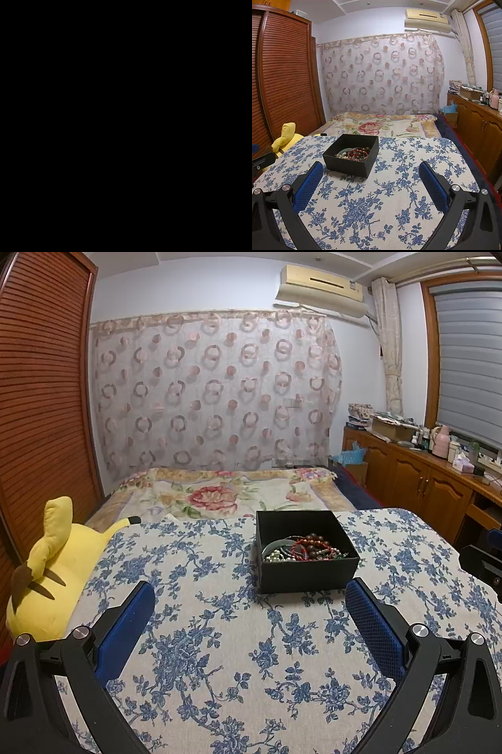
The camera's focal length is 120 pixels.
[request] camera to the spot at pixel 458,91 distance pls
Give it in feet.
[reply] 5.3 feet
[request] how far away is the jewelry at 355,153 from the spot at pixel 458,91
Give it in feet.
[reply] 6.7 feet
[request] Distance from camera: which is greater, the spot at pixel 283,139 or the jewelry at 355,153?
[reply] the spot at pixel 283,139
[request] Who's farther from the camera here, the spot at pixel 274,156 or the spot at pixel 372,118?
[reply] the spot at pixel 372,118
